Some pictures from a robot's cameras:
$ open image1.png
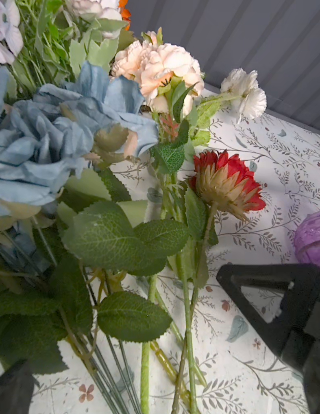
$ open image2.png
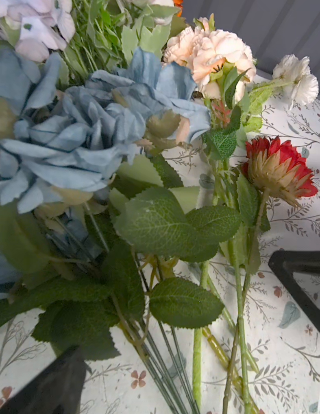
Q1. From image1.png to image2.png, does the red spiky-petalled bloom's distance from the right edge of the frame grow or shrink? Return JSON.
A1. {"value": "shrink"}

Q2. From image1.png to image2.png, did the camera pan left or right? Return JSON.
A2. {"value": "left"}

